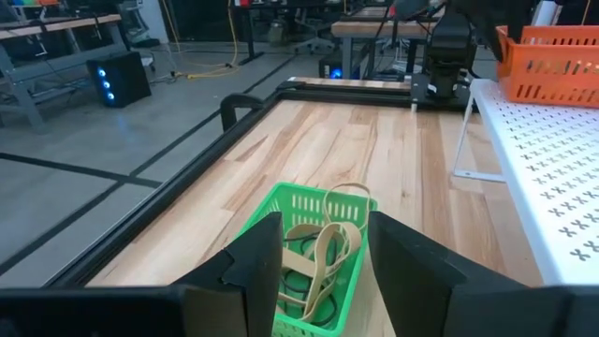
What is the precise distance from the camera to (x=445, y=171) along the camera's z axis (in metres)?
0.448

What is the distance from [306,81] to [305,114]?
24.1 cm

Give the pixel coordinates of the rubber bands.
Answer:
[318,253]

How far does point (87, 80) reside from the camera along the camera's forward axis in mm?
3533

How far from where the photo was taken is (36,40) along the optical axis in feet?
9.350

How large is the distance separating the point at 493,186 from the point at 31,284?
1.851 meters

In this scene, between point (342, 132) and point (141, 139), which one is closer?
point (342, 132)

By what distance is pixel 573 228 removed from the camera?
0.156m

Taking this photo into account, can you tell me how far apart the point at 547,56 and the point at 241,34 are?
5386 mm

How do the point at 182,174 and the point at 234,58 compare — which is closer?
the point at 182,174

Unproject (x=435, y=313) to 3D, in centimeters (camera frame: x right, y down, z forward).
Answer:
(2.8, 3.0, 6.4)

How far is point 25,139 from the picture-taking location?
272.5 cm

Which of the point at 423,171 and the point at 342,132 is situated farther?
the point at 342,132

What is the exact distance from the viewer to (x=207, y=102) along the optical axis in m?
3.315

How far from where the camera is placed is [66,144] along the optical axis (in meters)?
2.604

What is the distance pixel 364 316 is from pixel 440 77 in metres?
0.529

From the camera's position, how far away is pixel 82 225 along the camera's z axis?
5.577ft

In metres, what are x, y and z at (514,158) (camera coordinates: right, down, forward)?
(0.153, -0.009, 0.216)
